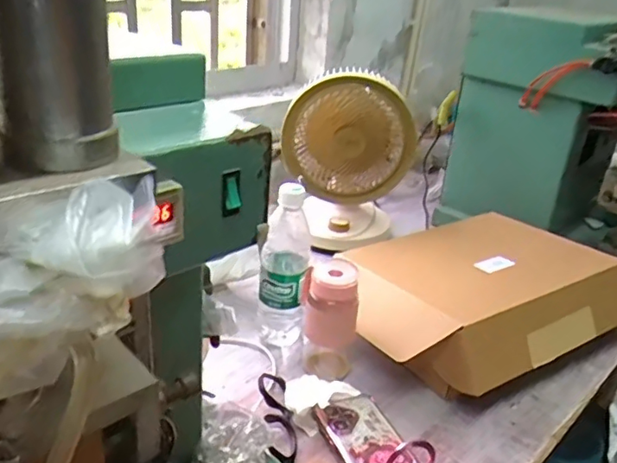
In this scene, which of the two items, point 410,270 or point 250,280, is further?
point 410,270

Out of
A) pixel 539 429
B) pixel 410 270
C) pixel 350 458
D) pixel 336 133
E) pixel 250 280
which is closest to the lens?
pixel 350 458

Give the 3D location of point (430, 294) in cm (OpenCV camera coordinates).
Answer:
(25.9, 13.3, 122.7)

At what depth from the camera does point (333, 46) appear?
138.0cm

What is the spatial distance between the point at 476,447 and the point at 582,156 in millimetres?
694

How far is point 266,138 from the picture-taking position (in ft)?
1.214

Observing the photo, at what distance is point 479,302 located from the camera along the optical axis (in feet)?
3.811

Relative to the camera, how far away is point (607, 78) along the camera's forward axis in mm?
922

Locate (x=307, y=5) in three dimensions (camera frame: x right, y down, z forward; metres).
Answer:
(-0.003, -0.533, 1.365)

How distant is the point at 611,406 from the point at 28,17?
0.973 m

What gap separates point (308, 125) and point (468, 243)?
0.389 m

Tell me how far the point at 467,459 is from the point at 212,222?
46.6 cm

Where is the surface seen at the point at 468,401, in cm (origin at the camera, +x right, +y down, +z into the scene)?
(20.2, 21.4, 73.1)

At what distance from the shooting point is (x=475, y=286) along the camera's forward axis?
1.151 meters

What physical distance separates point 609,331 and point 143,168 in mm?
838

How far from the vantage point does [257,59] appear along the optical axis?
1516 mm

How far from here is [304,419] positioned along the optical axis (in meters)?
0.677

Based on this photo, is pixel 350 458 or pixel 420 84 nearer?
pixel 350 458

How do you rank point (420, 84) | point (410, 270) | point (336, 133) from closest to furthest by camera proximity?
point (336, 133) → point (410, 270) → point (420, 84)

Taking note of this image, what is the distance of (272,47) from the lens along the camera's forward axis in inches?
57.31

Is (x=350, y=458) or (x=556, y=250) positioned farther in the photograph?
(x=556, y=250)

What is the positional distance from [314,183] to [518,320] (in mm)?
491

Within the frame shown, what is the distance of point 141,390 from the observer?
0.256 m
